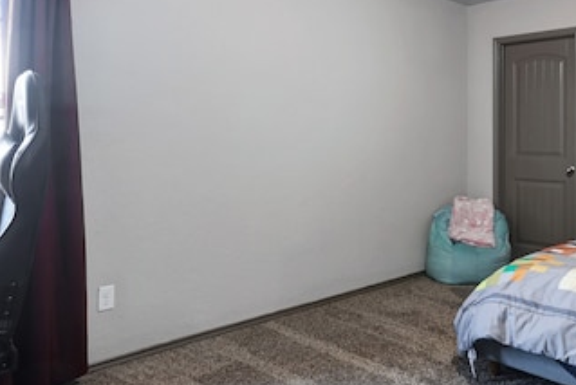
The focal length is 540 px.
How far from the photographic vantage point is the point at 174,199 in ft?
10.4

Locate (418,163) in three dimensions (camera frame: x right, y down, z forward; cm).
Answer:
(110, -24, 441)

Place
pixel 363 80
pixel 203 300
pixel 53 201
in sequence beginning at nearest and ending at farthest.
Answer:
pixel 53 201, pixel 203 300, pixel 363 80

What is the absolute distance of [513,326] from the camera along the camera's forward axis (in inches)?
91.8

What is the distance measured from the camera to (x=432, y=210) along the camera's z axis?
4563 mm

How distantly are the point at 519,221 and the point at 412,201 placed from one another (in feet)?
3.36

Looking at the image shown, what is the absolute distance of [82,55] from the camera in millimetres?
2818

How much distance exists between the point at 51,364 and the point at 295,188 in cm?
162

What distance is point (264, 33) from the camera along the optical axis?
3.42 m

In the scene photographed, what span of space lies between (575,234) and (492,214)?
695 millimetres

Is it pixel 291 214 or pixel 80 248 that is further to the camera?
pixel 291 214

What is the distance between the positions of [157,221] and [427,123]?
240cm

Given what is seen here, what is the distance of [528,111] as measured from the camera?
4314 millimetres

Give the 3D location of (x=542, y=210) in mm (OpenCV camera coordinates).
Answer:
(2190, 166, 4319)

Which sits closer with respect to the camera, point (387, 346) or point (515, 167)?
point (387, 346)

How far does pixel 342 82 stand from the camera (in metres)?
3.84

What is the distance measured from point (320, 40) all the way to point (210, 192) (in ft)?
4.26

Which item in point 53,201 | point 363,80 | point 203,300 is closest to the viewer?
point 53,201

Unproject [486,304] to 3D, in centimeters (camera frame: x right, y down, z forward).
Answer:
(94, 53, 246)

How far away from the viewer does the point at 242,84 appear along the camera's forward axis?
3.36m

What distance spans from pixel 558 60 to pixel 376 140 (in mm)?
1698

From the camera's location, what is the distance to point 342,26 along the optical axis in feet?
12.5
